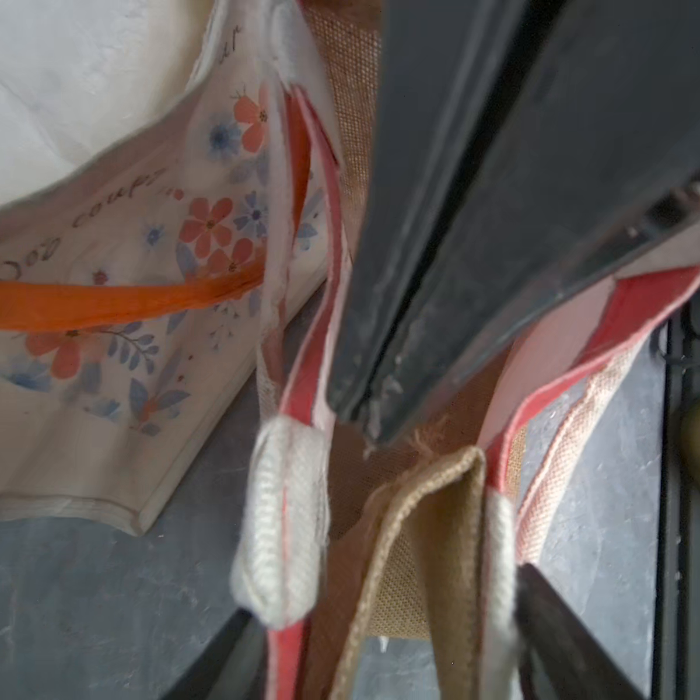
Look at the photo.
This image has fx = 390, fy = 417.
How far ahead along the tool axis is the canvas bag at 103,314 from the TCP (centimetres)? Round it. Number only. 8
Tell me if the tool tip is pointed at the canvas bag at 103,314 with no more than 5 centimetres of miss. no
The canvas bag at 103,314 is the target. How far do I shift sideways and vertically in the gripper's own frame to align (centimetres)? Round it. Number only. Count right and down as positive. [-12, -3]
